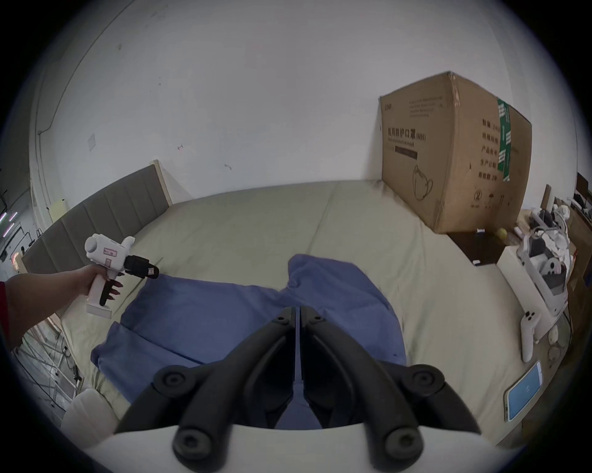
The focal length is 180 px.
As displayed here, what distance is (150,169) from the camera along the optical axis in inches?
35.46

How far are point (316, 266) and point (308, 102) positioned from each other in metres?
0.877

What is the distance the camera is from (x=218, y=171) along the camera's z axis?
3.301 ft

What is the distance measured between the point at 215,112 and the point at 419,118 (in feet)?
3.420

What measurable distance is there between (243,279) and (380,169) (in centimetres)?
96.2

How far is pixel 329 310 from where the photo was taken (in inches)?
11.23

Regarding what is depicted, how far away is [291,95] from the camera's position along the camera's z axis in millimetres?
744

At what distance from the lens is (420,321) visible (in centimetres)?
23.7

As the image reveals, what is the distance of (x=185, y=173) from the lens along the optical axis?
1.020 meters

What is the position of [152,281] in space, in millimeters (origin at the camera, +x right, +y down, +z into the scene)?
(-432, 134, 399)

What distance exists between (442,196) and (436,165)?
3.93 inches

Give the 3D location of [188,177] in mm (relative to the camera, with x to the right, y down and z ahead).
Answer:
(-752, -416, 1038)

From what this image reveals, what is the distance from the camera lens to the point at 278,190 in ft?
3.005

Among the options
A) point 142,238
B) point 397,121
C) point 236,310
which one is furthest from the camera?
point 142,238

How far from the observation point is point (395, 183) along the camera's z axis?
74.1cm

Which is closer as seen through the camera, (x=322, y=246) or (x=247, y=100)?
(x=322, y=246)

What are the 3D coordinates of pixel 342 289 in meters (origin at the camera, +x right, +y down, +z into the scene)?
(0.088, 0.100, 0.316)

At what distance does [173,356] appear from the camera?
218mm

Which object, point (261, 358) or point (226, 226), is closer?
point (261, 358)

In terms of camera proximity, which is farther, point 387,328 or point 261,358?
point 387,328

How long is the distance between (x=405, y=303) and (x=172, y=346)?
1.491 feet

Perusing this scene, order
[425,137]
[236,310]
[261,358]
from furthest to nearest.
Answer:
[425,137] → [236,310] → [261,358]

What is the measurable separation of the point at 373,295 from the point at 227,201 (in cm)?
85.1
